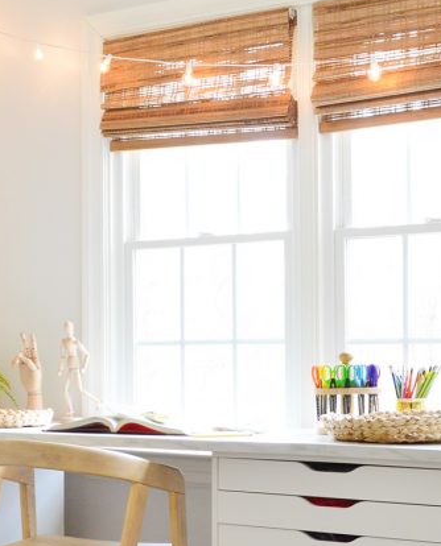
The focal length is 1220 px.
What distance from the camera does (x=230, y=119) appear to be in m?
4.04

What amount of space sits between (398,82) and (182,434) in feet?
4.12

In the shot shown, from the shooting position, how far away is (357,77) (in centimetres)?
385

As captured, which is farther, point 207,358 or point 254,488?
point 207,358

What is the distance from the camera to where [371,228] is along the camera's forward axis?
3.85 metres

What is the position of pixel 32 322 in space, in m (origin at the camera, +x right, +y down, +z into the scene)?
(-0.69, 0.18, 4.40)

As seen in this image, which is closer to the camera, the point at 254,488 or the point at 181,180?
the point at 254,488

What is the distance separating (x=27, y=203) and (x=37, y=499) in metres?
1.11

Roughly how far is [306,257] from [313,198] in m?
0.19

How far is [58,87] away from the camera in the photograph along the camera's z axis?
4397 millimetres

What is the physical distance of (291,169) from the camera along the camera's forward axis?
3.99 meters

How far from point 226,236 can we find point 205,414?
1.97 feet

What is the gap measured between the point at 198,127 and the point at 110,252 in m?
0.55

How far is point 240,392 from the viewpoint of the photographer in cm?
404

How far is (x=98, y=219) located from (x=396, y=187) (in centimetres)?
107

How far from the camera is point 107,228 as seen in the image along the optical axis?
169 inches

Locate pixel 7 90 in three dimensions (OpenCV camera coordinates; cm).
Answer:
(-79, -68, 452)

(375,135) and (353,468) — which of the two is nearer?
(353,468)

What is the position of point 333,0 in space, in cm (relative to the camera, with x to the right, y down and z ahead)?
(35, -85, 392)

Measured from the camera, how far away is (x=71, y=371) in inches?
160

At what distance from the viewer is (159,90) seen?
419cm
